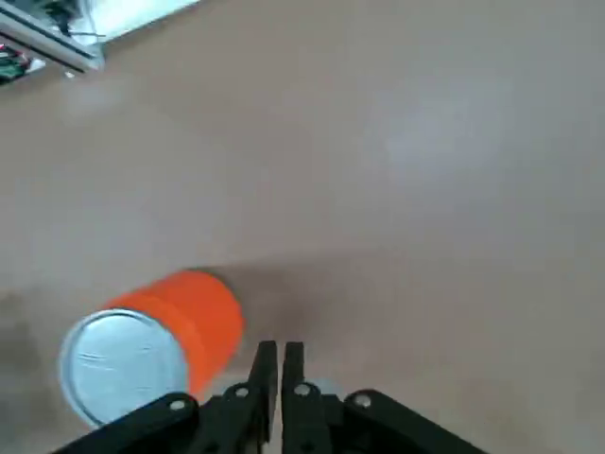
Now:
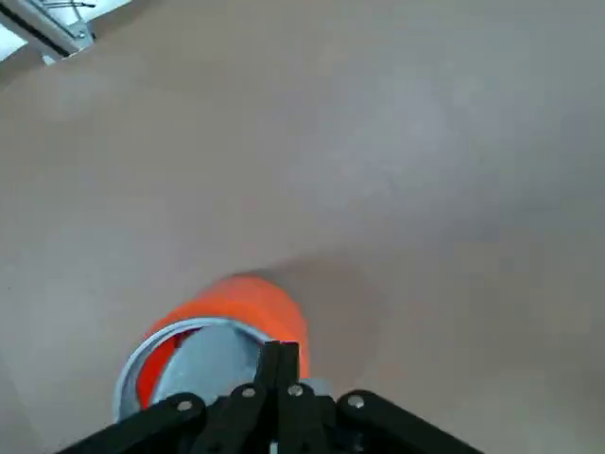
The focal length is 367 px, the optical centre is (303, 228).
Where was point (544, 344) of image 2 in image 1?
[450, 375]
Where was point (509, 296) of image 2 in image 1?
[425, 328]
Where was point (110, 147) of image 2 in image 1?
[108, 150]
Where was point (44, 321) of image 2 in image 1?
[51, 279]
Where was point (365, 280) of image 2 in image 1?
[298, 291]
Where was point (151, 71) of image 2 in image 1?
[146, 90]
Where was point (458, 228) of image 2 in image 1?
[386, 260]
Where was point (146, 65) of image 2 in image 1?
[142, 85]
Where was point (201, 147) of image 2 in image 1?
[178, 159]
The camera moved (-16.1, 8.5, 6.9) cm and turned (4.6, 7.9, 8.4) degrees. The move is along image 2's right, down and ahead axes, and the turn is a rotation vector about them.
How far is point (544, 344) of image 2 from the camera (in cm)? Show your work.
Match in image 1: (450, 375)
Lens distortion: small
Without the rotation = (450, 375) rotated by (-4.6, -7.9, -8.4) degrees = (419, 383)
Shift in x = 419 - 544 = -125 px
Pixels from centre = 419 - 303 = 116 px
Depth = (focal length * move right - pixels from centre * move ahead) / shift = (367 * (-16.1) - 116 * 6.9) / (-125) = (-5908.7 - 800.4) / (-125) = -6709.1 / (-125) = 53.7 cm
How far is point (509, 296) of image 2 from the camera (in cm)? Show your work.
Match in image 1: (425, 328)
Lens distortion: small
Without the rotation = (425, 328) rotated by (-4.6, -7.9, -8.4) degrees = (388, 341)
Shift in x = 388 - 509 = -121 px
Pixels from centre = 388 - 303 = 85 px
Depth = (focal length * move right - pixels from centre * move ahead) / shift = (367 * (-16.1) - 85 * 6.9) / (-121) = (-5908.7 - 586.5) / (-121) = -6495.2 / (-121) = 53.7 cm
